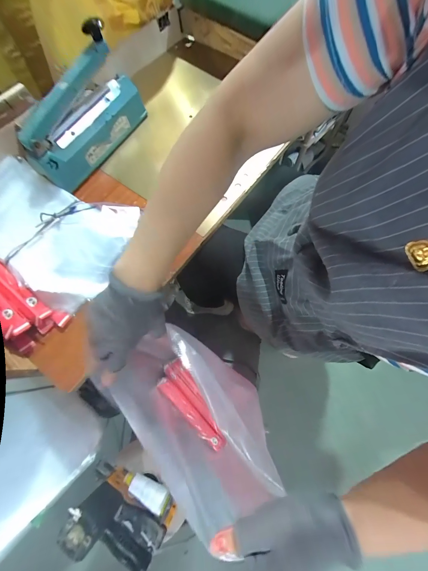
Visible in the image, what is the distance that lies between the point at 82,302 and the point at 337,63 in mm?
467

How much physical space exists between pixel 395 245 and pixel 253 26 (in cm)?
101.9

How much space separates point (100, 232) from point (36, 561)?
38.72 inches

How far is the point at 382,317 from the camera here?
184 millimetres

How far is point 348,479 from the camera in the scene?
727 mm

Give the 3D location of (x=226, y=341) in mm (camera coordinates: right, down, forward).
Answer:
(52, 227, 919)

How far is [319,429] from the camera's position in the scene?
80.4 centimetres

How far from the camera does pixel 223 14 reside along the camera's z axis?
0.665 m

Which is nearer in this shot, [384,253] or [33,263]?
[384,253]

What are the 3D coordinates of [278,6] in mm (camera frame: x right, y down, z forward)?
(225, -976, 795)

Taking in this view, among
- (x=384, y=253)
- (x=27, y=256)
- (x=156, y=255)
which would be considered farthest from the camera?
(x=27, y=256)

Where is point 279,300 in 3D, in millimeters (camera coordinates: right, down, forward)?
(124, 29, 427)

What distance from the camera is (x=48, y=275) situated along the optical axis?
413 mm

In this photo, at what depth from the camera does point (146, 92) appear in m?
0.742

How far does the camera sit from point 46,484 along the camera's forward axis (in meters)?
0.495

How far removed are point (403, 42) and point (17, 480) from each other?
33.23 inches

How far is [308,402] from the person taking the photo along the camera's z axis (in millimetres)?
841

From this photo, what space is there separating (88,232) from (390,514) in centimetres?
57.9

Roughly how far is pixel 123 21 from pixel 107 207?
1.519 ft

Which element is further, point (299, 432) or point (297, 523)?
point (299, 432)

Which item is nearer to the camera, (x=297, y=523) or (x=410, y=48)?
(x=410, y=48)

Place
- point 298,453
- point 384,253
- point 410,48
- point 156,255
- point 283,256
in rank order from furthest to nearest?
point 298,453 > point 283,256 > point 156,255 > point 384,253 > point 410,48

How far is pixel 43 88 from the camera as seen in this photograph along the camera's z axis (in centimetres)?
85.9
